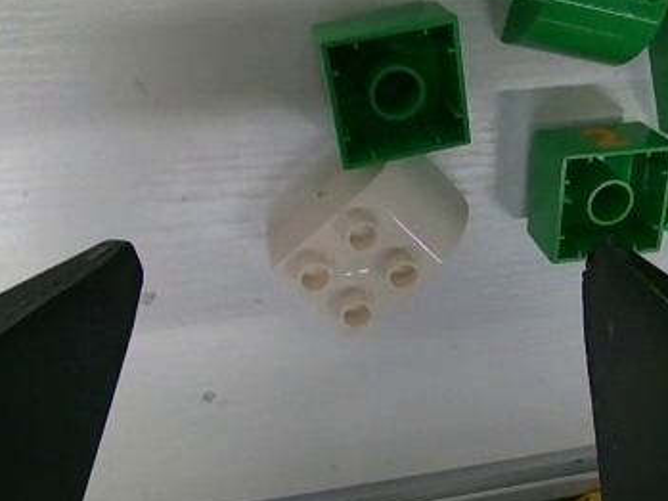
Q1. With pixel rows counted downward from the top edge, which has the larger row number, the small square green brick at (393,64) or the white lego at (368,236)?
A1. the white lego

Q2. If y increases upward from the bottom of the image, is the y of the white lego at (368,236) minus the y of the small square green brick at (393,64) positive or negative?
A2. negative

